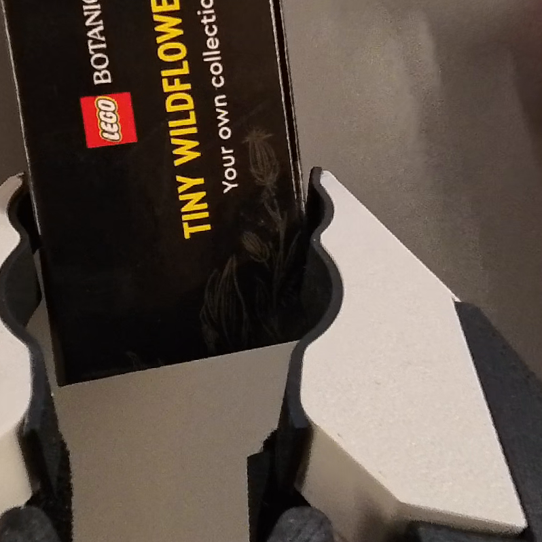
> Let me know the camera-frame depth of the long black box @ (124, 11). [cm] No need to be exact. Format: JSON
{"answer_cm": 10}
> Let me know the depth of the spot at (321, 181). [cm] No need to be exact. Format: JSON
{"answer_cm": 13}
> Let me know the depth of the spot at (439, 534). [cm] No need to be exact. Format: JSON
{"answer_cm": 7}
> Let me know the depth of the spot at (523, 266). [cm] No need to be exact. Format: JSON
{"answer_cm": 28}
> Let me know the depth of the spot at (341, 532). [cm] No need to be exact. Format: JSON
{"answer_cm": 7}
